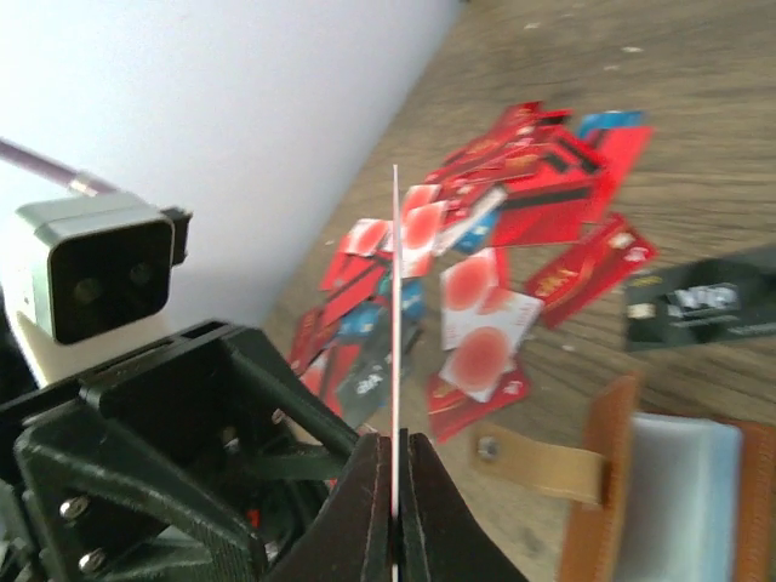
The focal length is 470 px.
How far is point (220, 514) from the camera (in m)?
0.128
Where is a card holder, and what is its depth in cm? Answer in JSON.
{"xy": [643, 526], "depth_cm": 23.1}
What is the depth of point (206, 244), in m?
0.702
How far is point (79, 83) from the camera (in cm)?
58.3
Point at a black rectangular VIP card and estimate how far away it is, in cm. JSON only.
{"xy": [709, 300], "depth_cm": 26.0}
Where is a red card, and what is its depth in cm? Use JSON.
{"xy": [612, 251], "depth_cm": 32.1}
